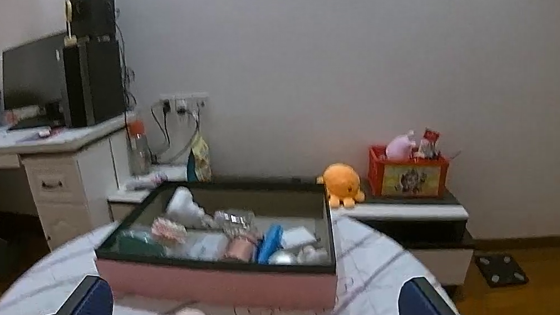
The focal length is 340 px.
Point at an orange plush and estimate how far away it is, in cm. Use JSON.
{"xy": [342, 183], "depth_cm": 125.6}
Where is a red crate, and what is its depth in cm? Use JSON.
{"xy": [408, 175], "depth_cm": 128.5}
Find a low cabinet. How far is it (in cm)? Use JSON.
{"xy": [405, 216], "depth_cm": 117.0}
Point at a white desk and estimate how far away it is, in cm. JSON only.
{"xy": [38, 147], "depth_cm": 112.9}
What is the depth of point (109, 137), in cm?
135.0
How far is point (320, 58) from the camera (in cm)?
138.4
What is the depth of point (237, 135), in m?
1.564
